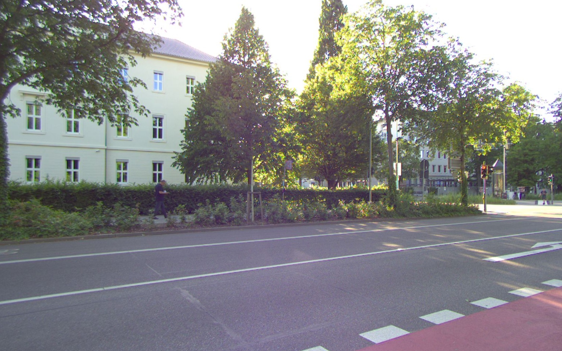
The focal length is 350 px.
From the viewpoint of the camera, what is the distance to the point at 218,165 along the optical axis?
23.5 metres

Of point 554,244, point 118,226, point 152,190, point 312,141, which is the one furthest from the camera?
point 312,141

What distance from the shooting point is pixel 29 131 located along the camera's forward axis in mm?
26984

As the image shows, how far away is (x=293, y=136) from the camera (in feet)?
78.0

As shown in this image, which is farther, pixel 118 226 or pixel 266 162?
pixel 266 162

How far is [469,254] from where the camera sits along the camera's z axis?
24.9ft

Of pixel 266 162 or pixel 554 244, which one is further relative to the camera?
pixel 266 162

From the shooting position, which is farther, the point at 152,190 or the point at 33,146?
the point at 33,146

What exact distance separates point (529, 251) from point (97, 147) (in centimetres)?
3025

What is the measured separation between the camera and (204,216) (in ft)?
43.9

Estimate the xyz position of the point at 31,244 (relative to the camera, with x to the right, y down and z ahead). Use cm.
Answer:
(-639, 170, 886)

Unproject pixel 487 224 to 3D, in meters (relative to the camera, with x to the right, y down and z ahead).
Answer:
(7.87, 1.79, 13.64)

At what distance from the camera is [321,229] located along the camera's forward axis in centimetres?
1208

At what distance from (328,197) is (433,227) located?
38.0 feet

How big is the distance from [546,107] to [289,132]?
2065 inches

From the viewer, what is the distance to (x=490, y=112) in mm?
20059

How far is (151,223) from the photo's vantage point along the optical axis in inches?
479

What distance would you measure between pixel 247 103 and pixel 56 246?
26.5 feet

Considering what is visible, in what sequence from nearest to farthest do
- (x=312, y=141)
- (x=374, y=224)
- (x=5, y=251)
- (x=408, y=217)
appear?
1. (x=5, y=251)
2. (x=374, y=224)
3. (x=408, y=217)
4. (x=312, y=141)

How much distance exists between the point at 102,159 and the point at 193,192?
49.5 ft

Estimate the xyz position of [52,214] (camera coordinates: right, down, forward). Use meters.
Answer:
(-7.69, 1.27, 11.73)

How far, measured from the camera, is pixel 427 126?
894 inches

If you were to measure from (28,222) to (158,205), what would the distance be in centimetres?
590
